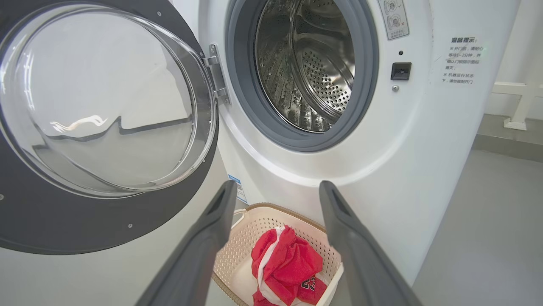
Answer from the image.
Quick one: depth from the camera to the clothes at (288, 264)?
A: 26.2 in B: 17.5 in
B

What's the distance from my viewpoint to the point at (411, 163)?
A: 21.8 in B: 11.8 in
B

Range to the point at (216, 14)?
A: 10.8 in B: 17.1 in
B

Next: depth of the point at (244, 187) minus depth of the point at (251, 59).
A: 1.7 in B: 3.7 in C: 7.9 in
C

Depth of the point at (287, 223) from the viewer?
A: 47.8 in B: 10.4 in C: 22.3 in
C

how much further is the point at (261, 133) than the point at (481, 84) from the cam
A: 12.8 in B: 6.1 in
A

